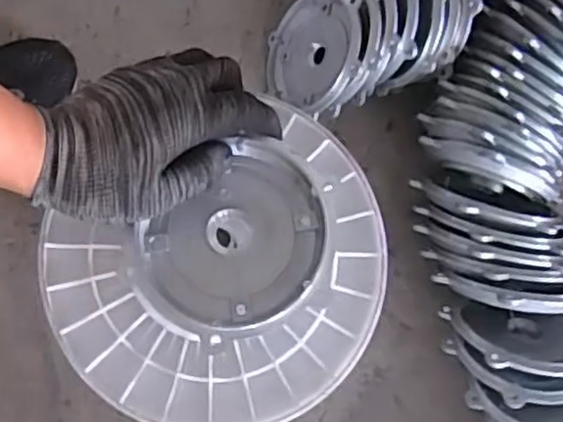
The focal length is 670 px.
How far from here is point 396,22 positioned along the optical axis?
606 mm

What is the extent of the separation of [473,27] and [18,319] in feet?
1.685

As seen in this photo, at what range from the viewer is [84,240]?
1.387 ft

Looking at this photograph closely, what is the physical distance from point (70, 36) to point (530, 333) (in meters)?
0.532

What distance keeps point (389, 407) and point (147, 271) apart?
1.128 ft

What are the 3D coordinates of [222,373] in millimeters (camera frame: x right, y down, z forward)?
(-37, 98, 421)

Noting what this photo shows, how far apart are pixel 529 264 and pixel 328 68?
252 millimetres

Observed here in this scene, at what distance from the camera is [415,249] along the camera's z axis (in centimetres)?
71.2

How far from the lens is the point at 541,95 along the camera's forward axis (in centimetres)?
60.7

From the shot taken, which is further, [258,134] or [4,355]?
[4,355]

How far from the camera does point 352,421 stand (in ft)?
2.154

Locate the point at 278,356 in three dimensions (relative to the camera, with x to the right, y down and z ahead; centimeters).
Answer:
(-0.3, 8.9, 42.8)

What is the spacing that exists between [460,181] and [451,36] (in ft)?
0.450

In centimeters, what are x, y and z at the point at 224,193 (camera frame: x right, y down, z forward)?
(-3.7, -1.2, 42.6)

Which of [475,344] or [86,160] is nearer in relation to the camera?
[86,160]

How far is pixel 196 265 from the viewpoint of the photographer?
41.5 cm

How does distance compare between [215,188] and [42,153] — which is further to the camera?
[215,188]

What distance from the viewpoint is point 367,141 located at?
2.447ft

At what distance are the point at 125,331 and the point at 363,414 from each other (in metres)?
0.315

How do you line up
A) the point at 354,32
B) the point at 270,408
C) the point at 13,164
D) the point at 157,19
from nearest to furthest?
the point at 13,164 → the point at 270,408 → the point at 354,32 → the point at 157,19

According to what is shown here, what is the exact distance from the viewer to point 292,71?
0.683 meters

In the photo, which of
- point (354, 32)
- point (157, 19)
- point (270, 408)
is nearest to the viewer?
point (270, 408)

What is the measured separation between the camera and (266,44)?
70.5 cm
